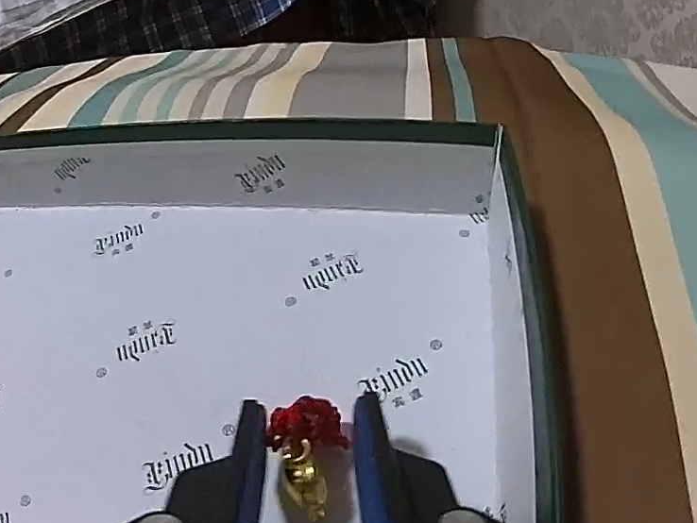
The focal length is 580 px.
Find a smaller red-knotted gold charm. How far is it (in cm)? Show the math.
Location: (310, 423)
Edges: (296, 401), (326, 498)
Span in pixels = sqrt((326 - 296)^2 + (498 - 401)^2) = 102 px
Actual span: about 2.5 cm
Depth = focal length * actual span / span in pixels = 580 * 2.5 / 102 = 14.2 cm
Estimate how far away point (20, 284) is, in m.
0.189
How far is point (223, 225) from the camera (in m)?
0.195
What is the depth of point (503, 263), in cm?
15.4
